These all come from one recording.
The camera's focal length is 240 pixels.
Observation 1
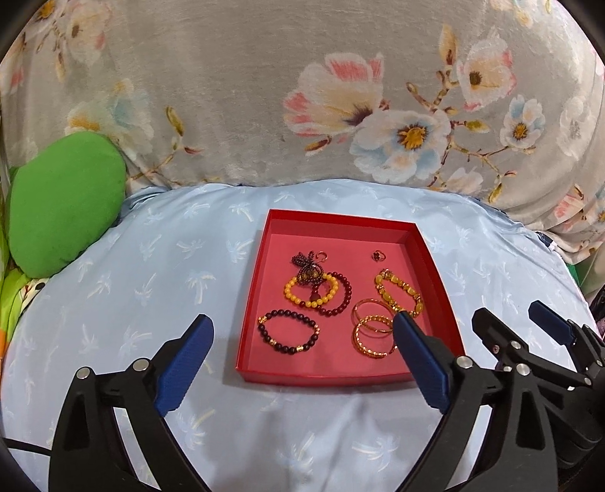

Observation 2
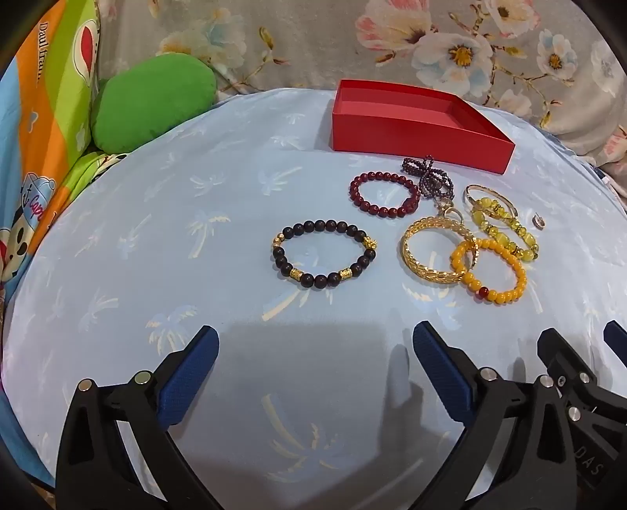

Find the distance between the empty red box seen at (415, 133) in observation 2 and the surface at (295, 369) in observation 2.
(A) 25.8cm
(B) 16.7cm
A

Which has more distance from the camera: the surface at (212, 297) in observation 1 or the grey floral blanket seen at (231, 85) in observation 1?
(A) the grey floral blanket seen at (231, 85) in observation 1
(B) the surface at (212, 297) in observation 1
A

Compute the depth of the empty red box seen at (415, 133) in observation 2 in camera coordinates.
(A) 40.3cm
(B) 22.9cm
B

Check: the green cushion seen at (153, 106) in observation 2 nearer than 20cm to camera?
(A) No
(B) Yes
A

